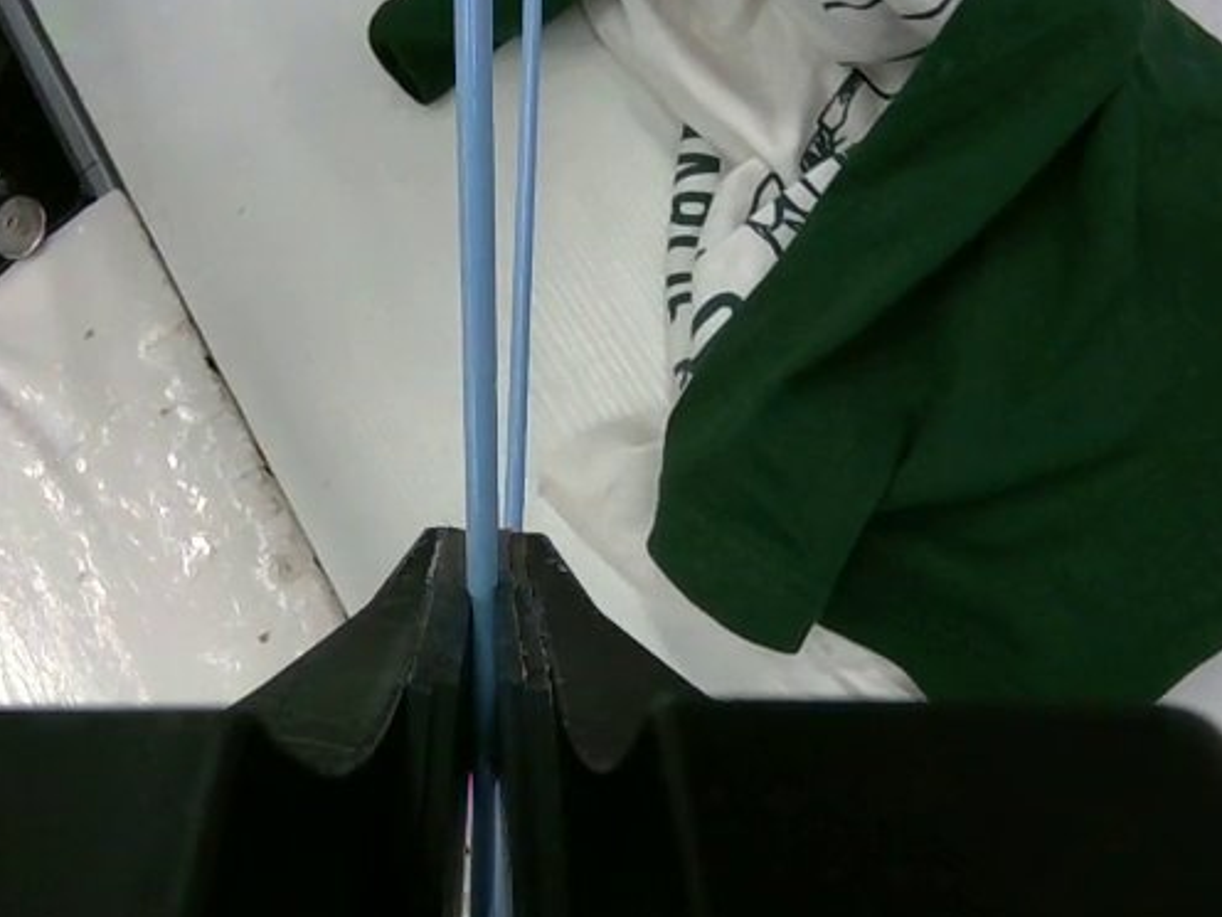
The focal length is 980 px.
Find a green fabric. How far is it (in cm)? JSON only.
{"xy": [976, 442], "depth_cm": 27.3}
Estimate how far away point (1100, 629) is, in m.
0.27
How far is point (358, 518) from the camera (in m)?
0.38
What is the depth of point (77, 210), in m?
0.44
